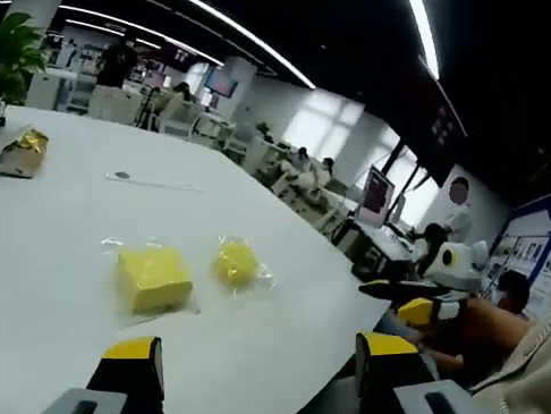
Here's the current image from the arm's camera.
Q: In terms of depth, which comes first from the camera: the spot at (x=379, y=125) or the spot at (x=117, y=93)? Use a full sentence.
A: Looking at the spot at (x=379, y=125) and the spot at (x=117, y=93), what sits nearer the lens is the spot at (x=117, y=93).
Q: The rounder yellow silicone block located at (x=236, y=260) or the square yellow silicone block located at (x=154, y=279): which one is farther away from the camera? Use a full sentence.
A: For the rounder yellow silicone block located at (x=236, y=260) versus the square yellow silicone block located at (x=154, y=279), the deeper object is the rounder yellow silicone block.
Q: does the spot at (x=103, y=184) sit closer to the lens than the spot at (x=430, y=191) does
A: Yes
